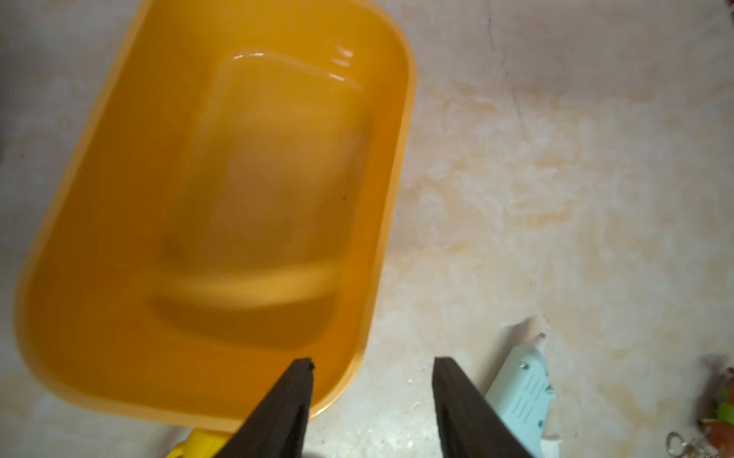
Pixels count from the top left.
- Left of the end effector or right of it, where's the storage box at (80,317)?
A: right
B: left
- B: left
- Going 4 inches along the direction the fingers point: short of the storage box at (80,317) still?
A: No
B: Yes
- A: No
